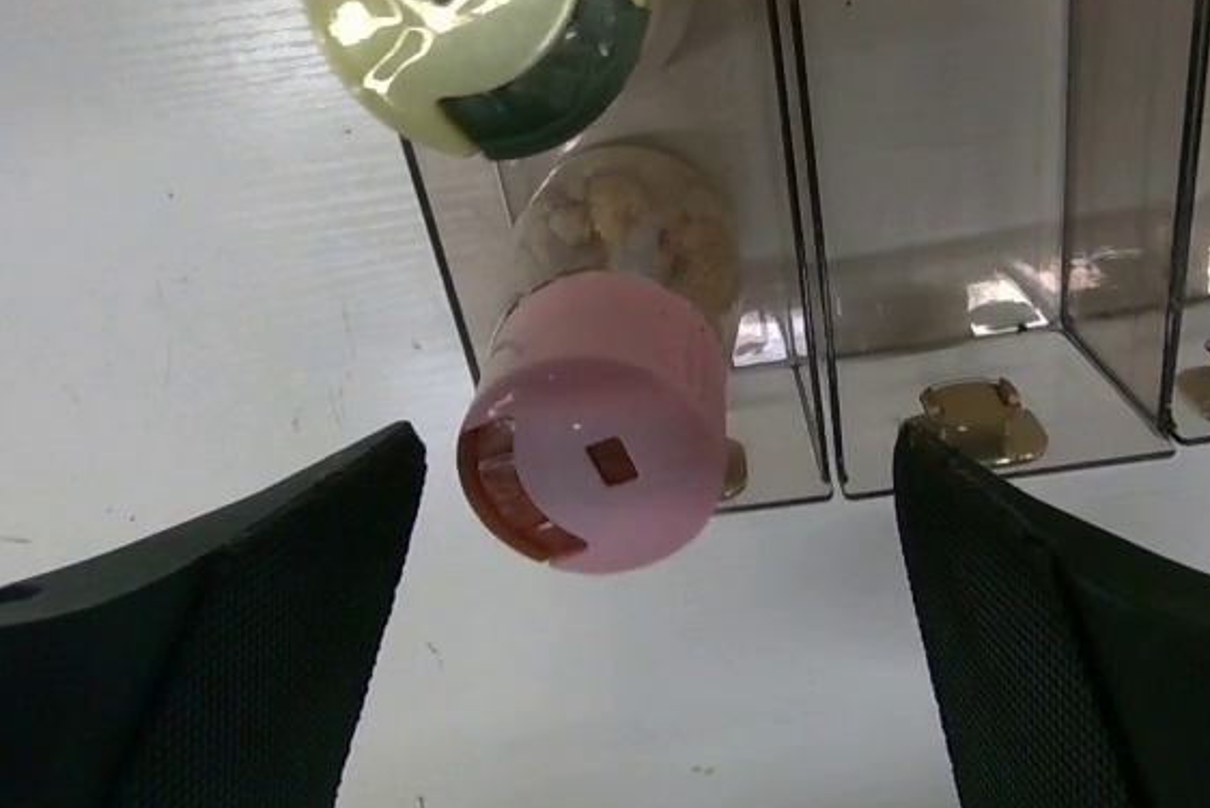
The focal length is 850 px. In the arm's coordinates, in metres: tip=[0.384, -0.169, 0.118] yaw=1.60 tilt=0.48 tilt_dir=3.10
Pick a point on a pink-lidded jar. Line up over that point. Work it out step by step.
Pink-lidded jar: at (593, 449)
Where the gripper would land: (652, 434)
Offset right in the image ≈ -0.010 m
Offset up in the image ≈ 0.001 m
Image right, in the arm's axes = (cos(yaw), sin(yaw)) = (cos(1.60), sin(1.60)) = (-0.029, 1.000)
Image up, in the arm's axes = (-sin(yaw), cos(yaw)) = (-1.000, -0.029)
Move = offset right · image right + offset up · image up = -0.010 · (-0.029, 1.000) + 0.001 · (-1.000, -0.029) = (-0.001, -0.010) m
Goal = tip + move = (0.384, -0.169) + (-0.001, -0.010) = (0.383, -0.179) m
Length of the move = √((-0.001)² + (-0.010)²) = 0.010 m
Lined up before moving (within 0.02 m)? 0.010 < 0.02, so yes
